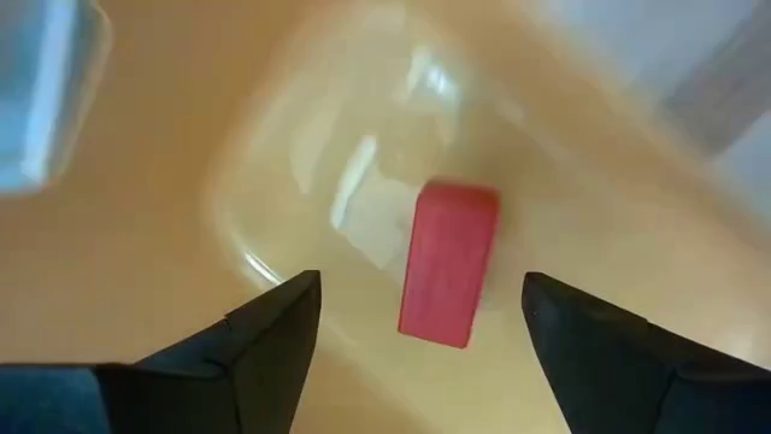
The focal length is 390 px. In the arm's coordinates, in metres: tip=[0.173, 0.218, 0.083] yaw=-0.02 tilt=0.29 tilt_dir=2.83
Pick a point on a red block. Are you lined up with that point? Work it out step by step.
Red block: at (446, 262)
Spot straight below the gripper: (446, 244)
Gap right in the image: about 0.000 m
Gap up in the image: about -0.007 m
Image right, in the arm's axes = (cos(yaw), sin(yaw)) = (cos(-0.02), sin(-0.02)) = (1.000, -0.020)
Image up, in the arm's axes = (-sin(yaw), cos(yaw)) = (0.020, 1.000)
Move = gap right * image right + gap up * image up = 0.000 * (1.000, -0.020) + (-0.007) * (0.020, 1.000) = (0.000, -0.007) m
Target = tip + move = (0.173, 0.218) + (0.000, -0.007) = (0.173, 0.211) m
Length of the move = sqrt(0.000^2 + (-0.007)^2) = 0.007 m
Lined up (within 0.02 m)? 0.007 < 0.02, so yes
